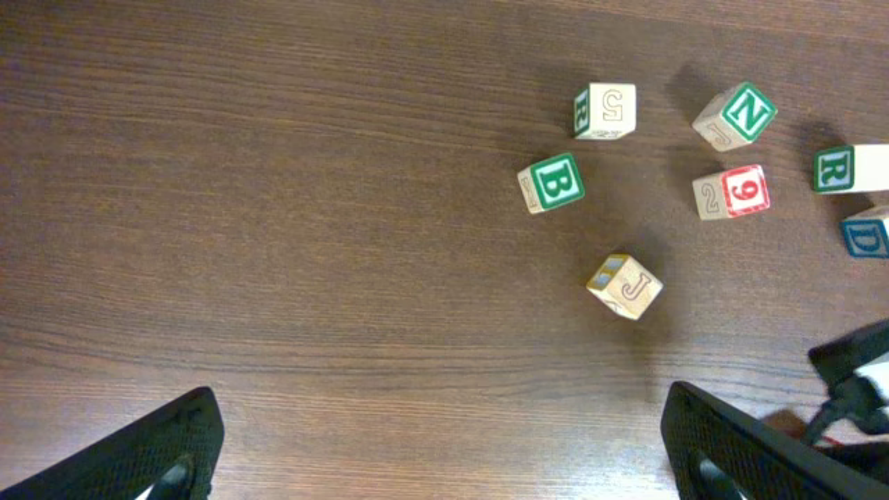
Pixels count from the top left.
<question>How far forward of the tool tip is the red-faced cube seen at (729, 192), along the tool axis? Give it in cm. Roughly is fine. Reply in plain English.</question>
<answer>Counting only the direction the gripper points, the red-faced cube seen at (729, 192) is ahead of the jaw tips by 21 centimetres.</answer>
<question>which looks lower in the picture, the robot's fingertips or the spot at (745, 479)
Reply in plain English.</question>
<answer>The spot at (745, 479) is lower in the picture.</answer>
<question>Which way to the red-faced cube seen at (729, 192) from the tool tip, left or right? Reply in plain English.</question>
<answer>Compared with the jaws, the red-faced cube seen at (729, 192) is off to the right.</answer>
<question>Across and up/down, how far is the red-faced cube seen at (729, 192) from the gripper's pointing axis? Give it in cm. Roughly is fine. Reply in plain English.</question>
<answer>To line the gripper up with the red-faced cube seen at (729, 192) in its own frame, it should move 19 centimetres to the right and 2 centimetres down.</answer>
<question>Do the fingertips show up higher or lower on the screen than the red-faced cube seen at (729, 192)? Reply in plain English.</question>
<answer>The fingertips are lower in the camera image.</answer>
